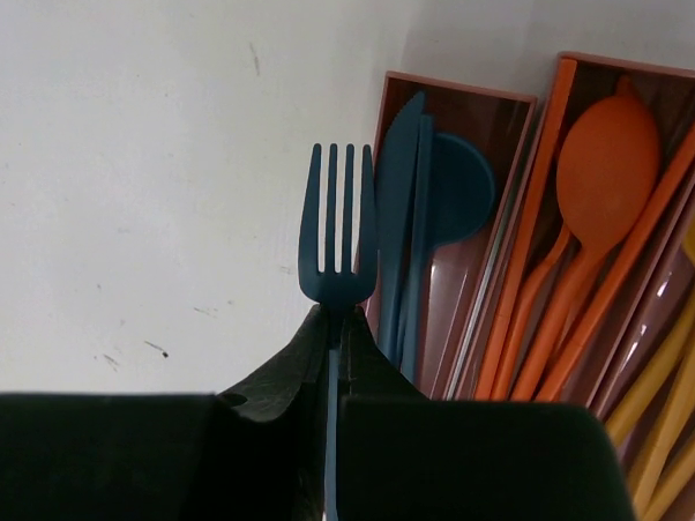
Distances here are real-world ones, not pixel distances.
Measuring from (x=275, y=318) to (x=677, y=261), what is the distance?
0.163 m

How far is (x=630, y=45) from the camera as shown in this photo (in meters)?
0.134

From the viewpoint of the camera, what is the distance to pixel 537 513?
0.093 ft

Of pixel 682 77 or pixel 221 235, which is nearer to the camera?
pixel 682 77

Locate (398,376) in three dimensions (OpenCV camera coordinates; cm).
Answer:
(1.0, 2.2, 8.8)

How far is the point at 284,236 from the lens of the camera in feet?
0.651

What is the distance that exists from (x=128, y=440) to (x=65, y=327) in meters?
0.282

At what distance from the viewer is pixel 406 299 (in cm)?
17.2

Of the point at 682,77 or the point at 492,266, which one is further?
the point at 492,266

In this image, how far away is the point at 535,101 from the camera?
13.2 centimetres

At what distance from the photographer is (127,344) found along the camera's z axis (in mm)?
257

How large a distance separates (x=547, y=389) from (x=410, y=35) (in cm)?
13.8

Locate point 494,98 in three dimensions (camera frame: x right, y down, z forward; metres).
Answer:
(0.048, -0.052, 0.145)

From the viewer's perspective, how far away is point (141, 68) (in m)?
0.190

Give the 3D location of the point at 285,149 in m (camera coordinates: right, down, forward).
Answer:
(-0.025, -0.045, 0.183)

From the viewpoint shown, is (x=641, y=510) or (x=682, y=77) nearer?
(x=682, y=77)

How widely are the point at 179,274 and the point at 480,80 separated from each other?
0.163 m

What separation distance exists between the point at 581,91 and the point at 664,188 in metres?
0.040

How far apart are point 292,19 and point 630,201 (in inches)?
5.10

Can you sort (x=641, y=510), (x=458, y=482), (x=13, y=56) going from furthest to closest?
1. (x=13, y=56)
2. (x=641, y=510)
3. (x=458, y=482)

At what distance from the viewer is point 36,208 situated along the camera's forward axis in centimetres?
23.9

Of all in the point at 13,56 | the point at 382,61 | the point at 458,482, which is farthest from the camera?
the point at 13,56

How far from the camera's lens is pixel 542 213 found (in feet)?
0.483
